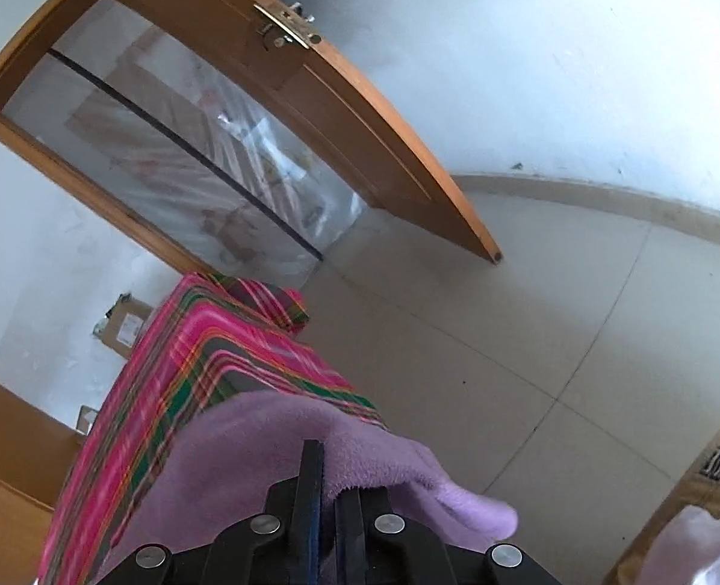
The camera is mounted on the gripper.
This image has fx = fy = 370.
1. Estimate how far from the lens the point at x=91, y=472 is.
41.8 centimeters
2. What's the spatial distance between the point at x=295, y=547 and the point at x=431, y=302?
118.4 centimeters
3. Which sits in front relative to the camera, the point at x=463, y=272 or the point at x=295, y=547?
The point at x=295, y=547
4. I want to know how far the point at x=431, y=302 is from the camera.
122.3 centimeters
